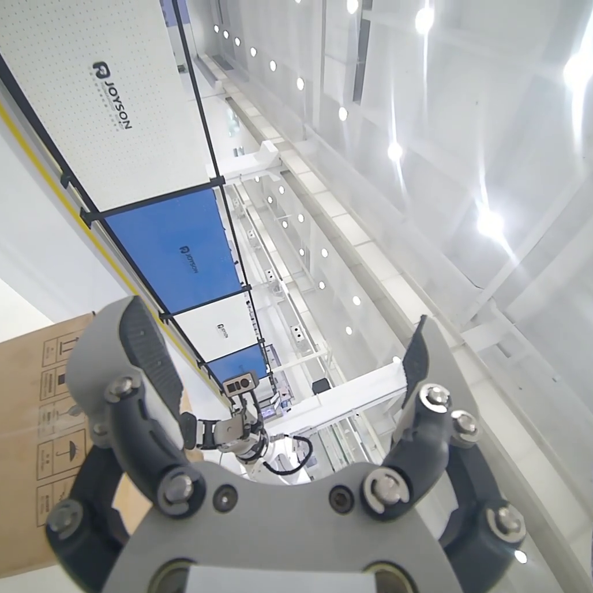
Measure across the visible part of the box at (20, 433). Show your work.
Real span ≈ 23.0 cm
Opposite edges: (12, 575), (26, 334)
Span in pixels = √((26 - 12)² + (575 - 334)²) = 241 px
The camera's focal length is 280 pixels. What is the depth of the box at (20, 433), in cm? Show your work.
Distance from the camera = focal length · real span / span in pixels = 280 · 23.0 / 241 = 26.7 cm
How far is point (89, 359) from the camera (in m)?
0.08
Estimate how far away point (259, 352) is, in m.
4.55
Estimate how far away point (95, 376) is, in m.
0.08
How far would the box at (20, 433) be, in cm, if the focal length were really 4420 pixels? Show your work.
Distance from the camera = focal length · real span / span in pixels = 4420 · 23.0 / 241 = 421.8 cm
